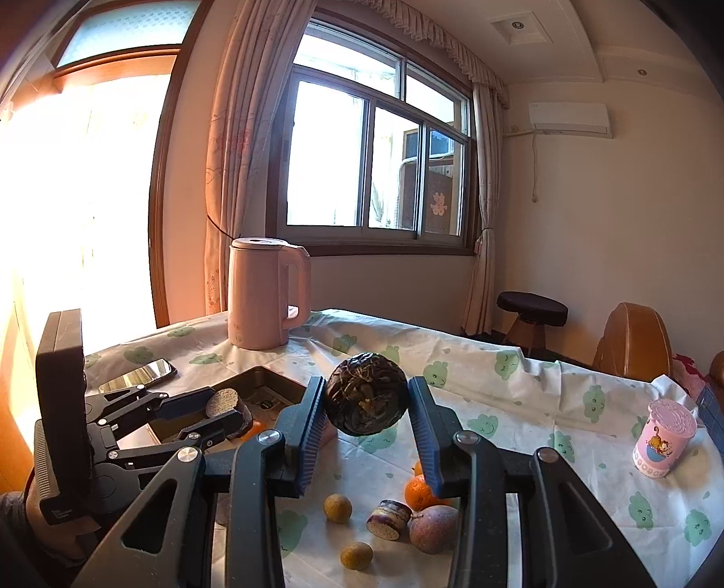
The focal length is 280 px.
> the camera and the orange located at <419, 492> less than 0.5 m apart? Answer yes or no.
yes
> The tray located at <267, 382> — depth? Answer in meters.
approx. 0.39 m
> quick q: the stool located at <532, 310> farther from cam than the dark wrinkled round fruit located at <367, 394>? Answer yes or no.
yes
> So how far away from us is the purple passion fruit located at <433, 528> in this picture? Answer in meters.
approx. 0.16 m
> I want to know how far the spot at pixel <276, 214> is from the camera. Answer in meters.
approx. 1.20 m
> Is the spot at pixel <410, 181> less than 0.73 m from the camera? Answer yes or no.
no
> Who's farther from the camera here, the spot at pixel <372, 154> or the spot at pixel <393, 305>?
the spot at pixel <393, 305>
> the camera and the spot at pixel <366, 468> more than 0.6 m apart? Answer yes or no.
no
